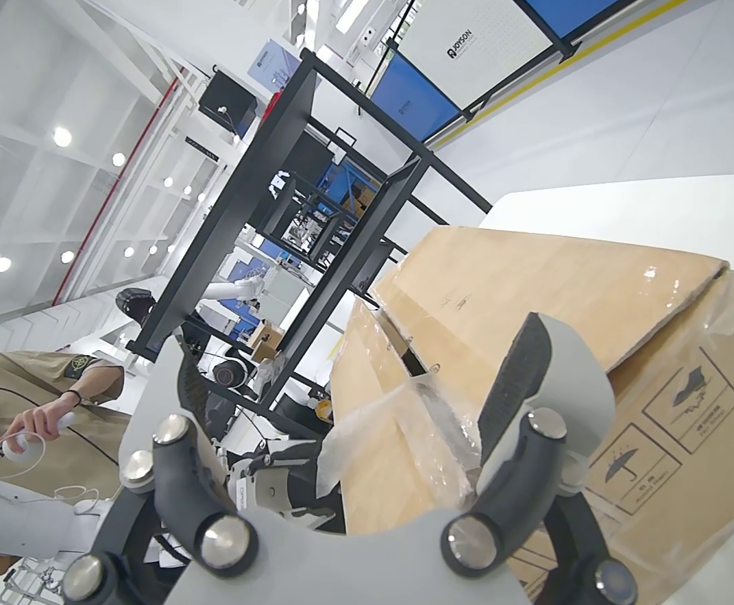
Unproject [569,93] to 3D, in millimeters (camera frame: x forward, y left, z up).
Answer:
(1916, -1227, 1259)

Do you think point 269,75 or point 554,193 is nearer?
point 554,193

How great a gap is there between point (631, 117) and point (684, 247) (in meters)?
1.550

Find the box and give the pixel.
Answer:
[567, 284]

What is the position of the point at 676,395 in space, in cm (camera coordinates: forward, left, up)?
(12.5, -12.2, -3.7)

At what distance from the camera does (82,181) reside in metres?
4.281

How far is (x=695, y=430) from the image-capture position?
0.133 m

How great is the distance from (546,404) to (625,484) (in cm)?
10.0

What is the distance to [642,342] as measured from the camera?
0.411 feet

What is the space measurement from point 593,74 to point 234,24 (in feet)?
11.142

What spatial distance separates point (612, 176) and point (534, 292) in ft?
4.836

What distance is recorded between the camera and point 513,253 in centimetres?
23.4

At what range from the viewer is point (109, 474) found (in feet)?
2.284

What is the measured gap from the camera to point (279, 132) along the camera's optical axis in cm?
77.8

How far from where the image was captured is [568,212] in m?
0.463

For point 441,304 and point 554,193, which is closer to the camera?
point 441,304

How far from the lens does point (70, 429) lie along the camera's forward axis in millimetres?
721

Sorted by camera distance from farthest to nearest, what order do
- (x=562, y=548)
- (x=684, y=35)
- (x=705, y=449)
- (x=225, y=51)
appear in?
1. (x=225, y=51)
2. (x=684, y=35)
3. (x=705, y=449)
4. (x=562, y=548)
